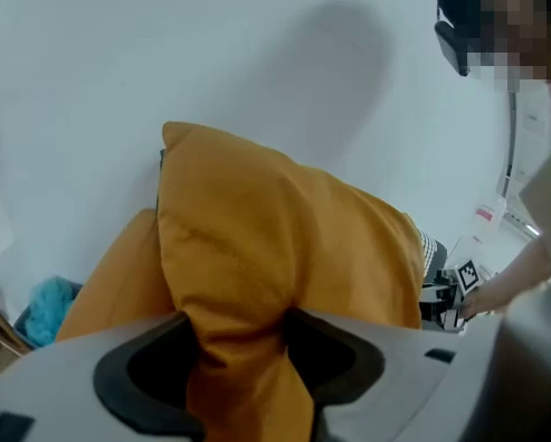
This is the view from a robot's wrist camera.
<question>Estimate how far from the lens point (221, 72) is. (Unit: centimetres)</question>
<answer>Close to 18 centimetres.</answer>
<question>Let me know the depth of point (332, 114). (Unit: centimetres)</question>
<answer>It's roughly 27 centimetres from the lens.</answer>
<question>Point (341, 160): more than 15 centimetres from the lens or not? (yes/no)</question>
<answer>yes</answer>
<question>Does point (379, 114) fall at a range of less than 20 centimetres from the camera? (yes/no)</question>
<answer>no</answer>
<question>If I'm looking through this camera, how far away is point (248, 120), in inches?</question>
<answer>I'd say 9 inches.</answer>
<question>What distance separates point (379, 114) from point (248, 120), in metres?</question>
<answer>Roughly 0.28 metres in a straight line.</answer>
